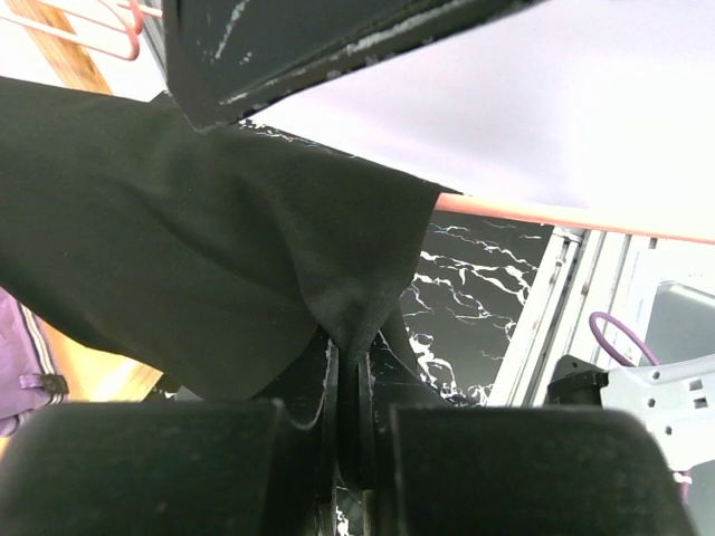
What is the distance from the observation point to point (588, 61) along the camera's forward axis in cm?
43.9

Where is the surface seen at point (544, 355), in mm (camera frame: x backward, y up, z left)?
(-492, -95, -211)

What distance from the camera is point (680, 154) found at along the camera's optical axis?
46.7 cm

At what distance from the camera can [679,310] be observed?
509mm

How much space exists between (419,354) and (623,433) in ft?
1.557

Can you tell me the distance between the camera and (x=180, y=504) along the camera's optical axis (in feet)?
0.098

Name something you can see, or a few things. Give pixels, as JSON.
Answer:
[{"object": "pink bar", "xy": [559, 212]}, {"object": "black trousers", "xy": [168, 223]}]

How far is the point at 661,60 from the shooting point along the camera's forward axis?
40.7 centimetres

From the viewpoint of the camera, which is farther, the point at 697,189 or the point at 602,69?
the point at 697,189

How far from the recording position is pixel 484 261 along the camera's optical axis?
21.90 inches

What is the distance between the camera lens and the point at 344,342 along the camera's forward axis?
4.65 inches

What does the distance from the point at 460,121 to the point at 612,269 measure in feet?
0.880

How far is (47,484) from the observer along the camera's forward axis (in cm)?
3.1

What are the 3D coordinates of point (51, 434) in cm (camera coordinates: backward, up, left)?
(-3.3, -1.2, 2.4)

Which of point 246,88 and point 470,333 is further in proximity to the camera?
point 470,333

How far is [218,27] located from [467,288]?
493mm

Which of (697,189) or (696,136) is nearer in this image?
(696,136)

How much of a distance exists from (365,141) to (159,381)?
1.445ft
